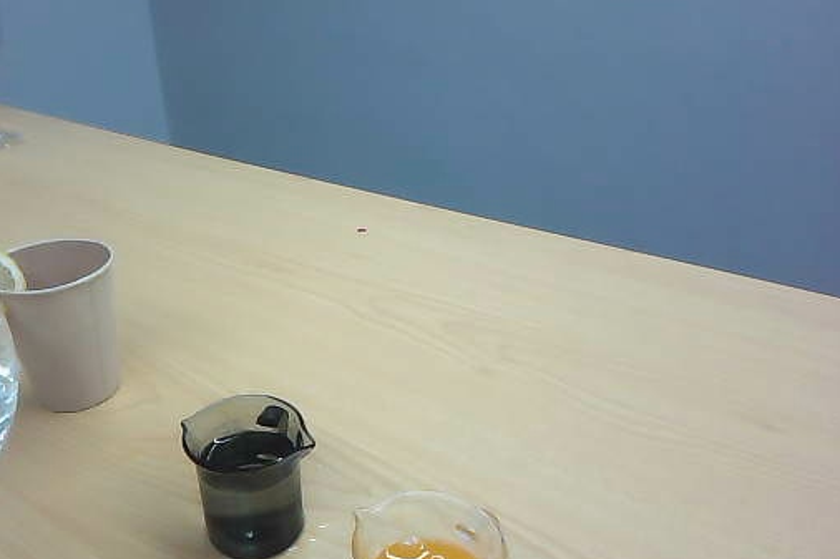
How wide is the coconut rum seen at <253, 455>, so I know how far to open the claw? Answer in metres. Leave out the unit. 0.046
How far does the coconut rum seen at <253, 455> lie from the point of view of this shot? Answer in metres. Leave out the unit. 0.369
